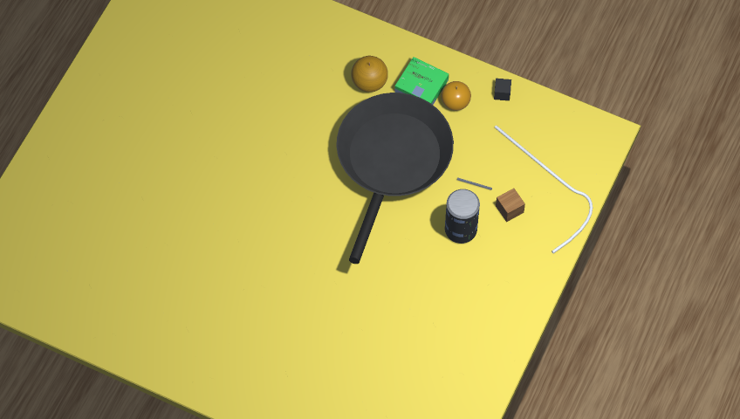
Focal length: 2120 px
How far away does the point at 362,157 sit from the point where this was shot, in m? 4.36 metres
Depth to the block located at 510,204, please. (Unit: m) 4.27 metres
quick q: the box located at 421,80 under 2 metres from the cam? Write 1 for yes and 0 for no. 0
